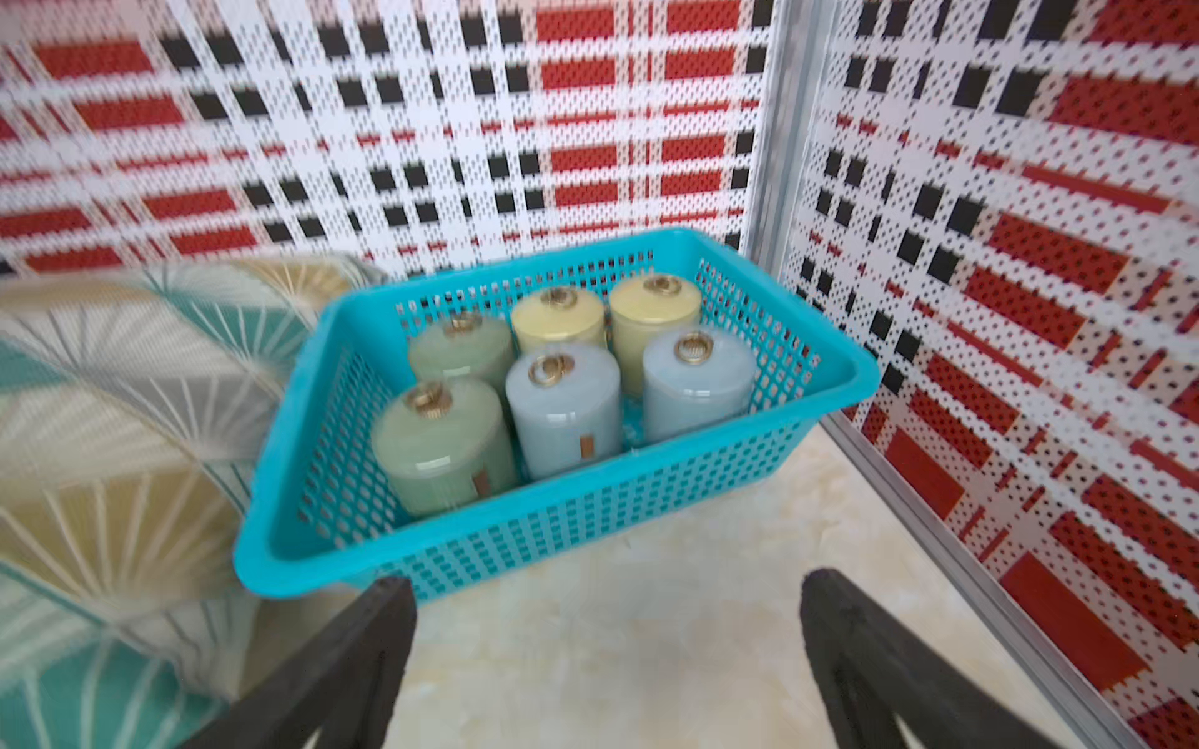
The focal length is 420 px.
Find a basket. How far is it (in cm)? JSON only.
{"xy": [326, 528], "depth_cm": 23.7}
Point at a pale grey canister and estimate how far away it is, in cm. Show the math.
Pixel: (701, 367)
Opposite edges: (644, 392), (754, 359)
Size in the image = √((754 - 644)² + (392 - 359)²) = 115 px
Real size ≈ 7.9 cm
Distance = focal length × real size / size in the image = 420 × 7.9 / 115 = 28.9 cm
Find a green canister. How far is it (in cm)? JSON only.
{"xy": [439, 435], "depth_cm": 25.6}
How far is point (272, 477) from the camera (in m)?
0.220
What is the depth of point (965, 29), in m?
0.265
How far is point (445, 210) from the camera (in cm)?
44.0
